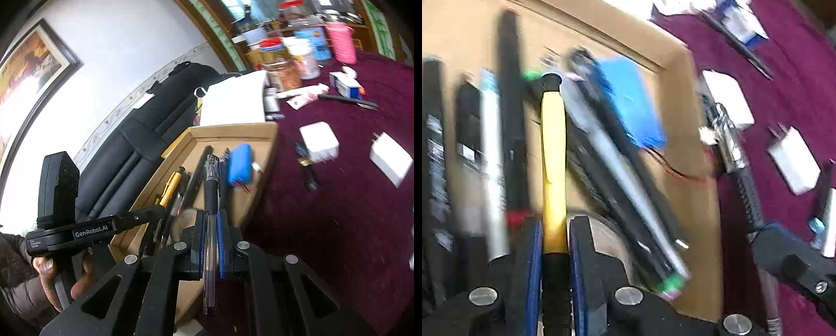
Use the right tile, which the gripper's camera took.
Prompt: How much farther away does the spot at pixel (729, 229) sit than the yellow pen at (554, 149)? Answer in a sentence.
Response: It's 0.140 meters deeper.

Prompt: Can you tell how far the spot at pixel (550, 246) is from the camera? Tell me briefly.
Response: Roughly 0.114 meters.

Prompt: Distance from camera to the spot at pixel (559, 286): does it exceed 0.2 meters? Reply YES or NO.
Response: NO

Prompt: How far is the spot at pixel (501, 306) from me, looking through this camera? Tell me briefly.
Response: Around 0.076 meters.

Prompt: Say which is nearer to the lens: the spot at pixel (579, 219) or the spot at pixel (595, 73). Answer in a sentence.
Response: The spot at pixel (579, 219) is closer to the camera.

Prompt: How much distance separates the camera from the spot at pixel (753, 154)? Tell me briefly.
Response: Roughly 0.333 meters from the viewpoint.

